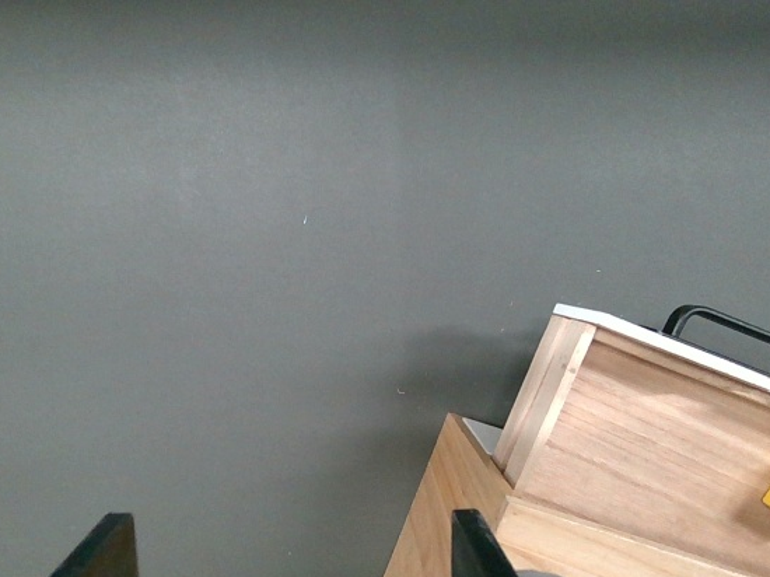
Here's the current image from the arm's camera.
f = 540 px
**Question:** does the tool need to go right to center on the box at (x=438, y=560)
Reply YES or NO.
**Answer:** YES

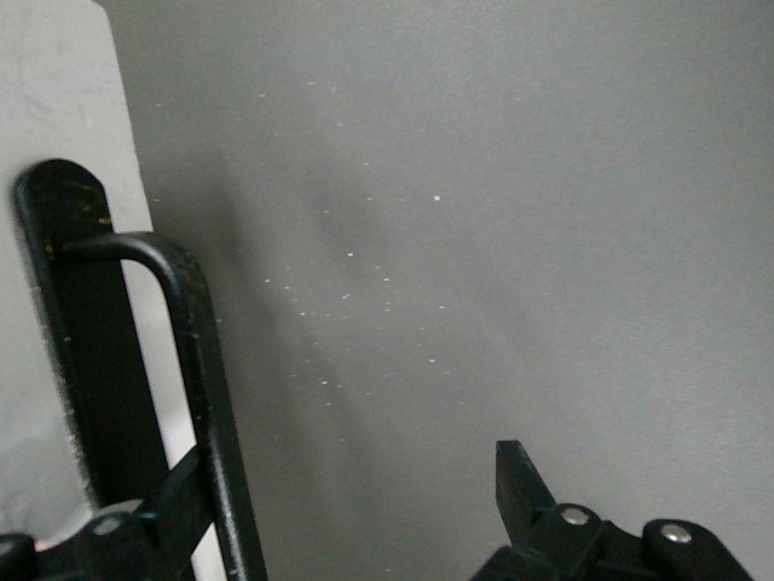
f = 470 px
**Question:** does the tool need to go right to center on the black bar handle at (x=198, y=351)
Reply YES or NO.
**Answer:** NO

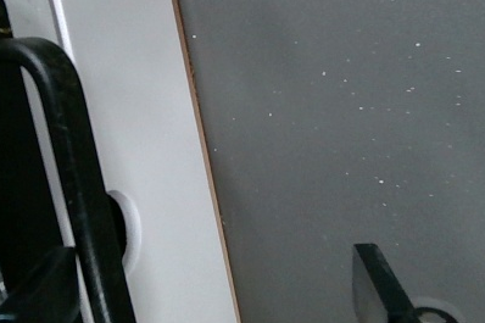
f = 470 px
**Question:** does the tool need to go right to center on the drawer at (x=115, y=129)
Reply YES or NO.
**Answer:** NO

